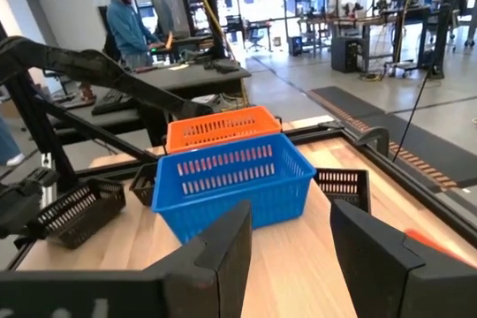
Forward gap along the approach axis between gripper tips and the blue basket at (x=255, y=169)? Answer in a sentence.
The fingertips would draw level with the blue basket at (x=255, y=169) after a forward move of 25.2 cm.
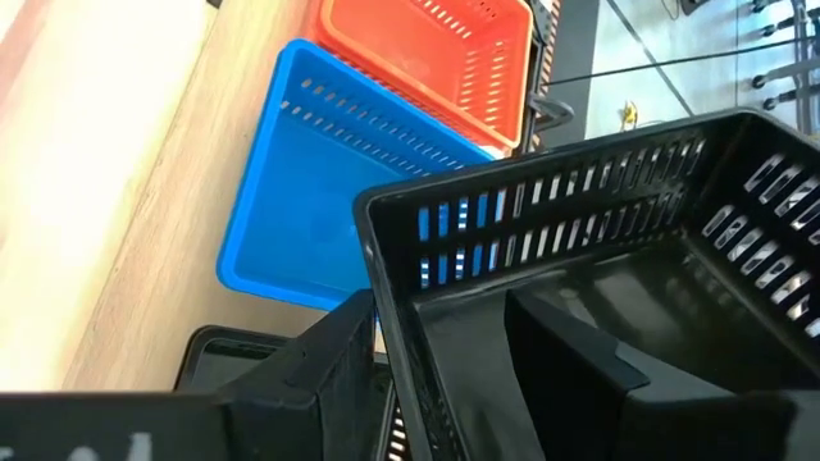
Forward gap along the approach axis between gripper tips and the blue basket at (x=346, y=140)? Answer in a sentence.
The fingertips would draw level with the blue basket at (x=346, y=140) after a forward move of 16.6 cm.
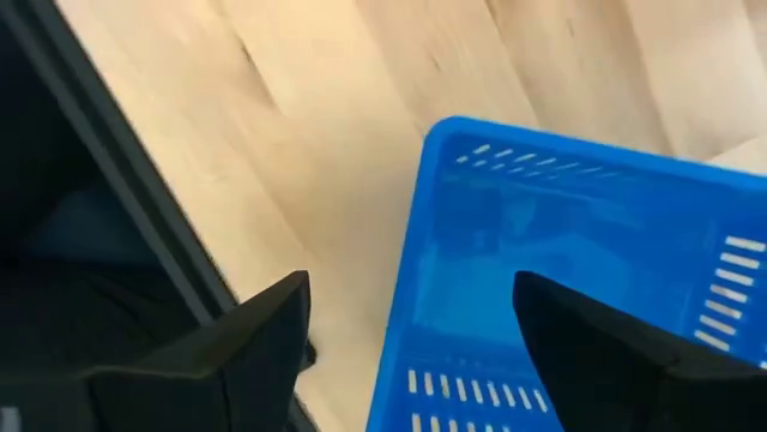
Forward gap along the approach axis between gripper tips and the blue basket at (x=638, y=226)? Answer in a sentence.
The fingertips would draw level with the blue basket at (x=638, y=226) after a forward move of 5.8 cm.
